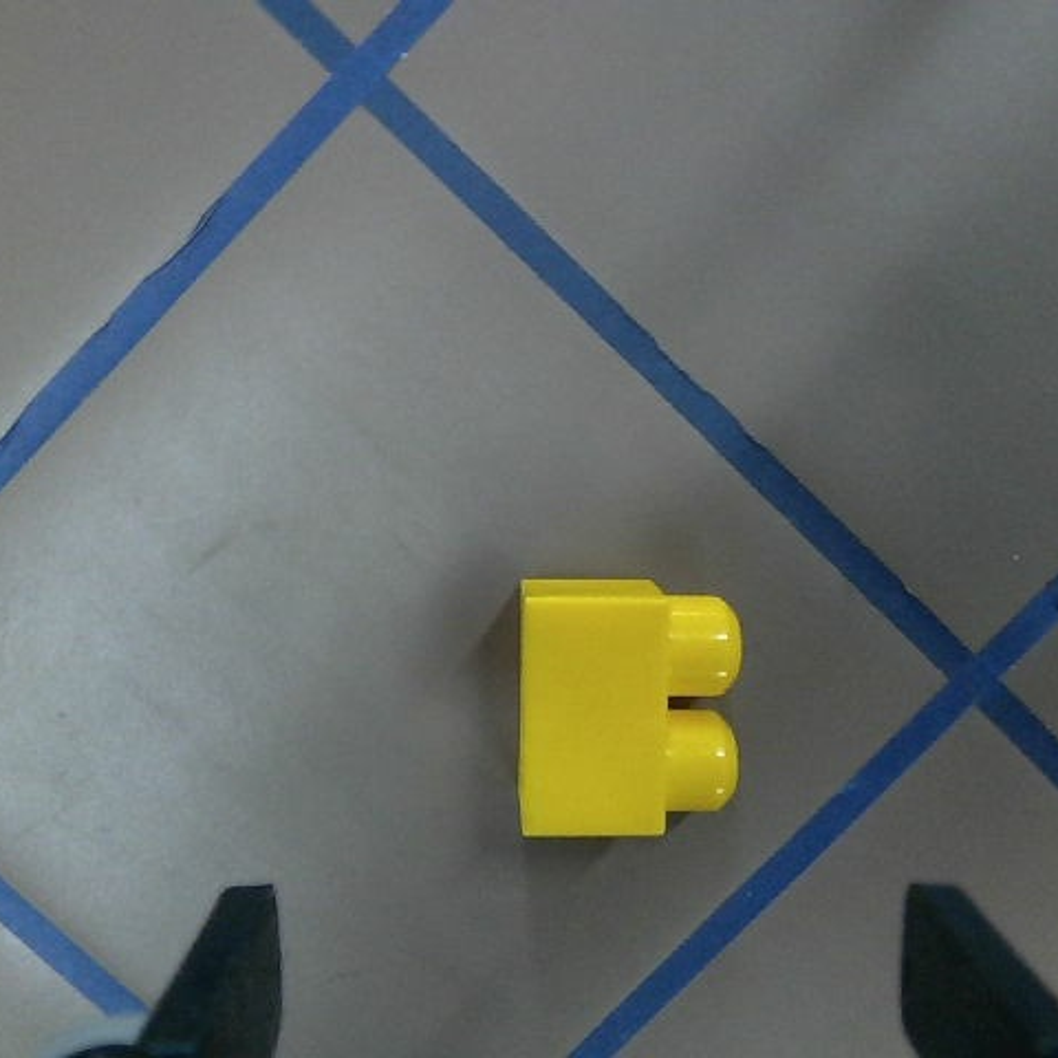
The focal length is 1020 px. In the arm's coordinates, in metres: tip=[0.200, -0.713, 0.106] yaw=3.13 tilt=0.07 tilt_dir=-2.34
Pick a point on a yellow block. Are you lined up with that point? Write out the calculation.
Yellow block: at (613, 759)
Going straight down, the gripper lands at: (552, 735)
Offset right in the picture ≈ 0.016 m
Offset up in the picture ≈ -0.007 m
Picture right, in the arm's axes = (cos(yaw), sin(yaw)) = (cos(3.13), sin(3.13)) = (-1.000, 0.012)
Picture up, in the arm's axes = (-sin(yaw), cos(yaw)) = (-0.012, -1.000)
Move = offset right × picture right + offset up × picture up = 0.016 × (-1.000, 0.012) + (-0.007) × (-0.012, -1.000) = (-0.016, 0.007) m
Target = tip + move = (0.200, -0.713) + (-0.016, 0.007) = (0.184, -0.706) m
Distance to move = √((-0.016)² + 0.007²) = 0.017 m
Lined up (within 0.02 m)? 0.017 < 0.02, so yes
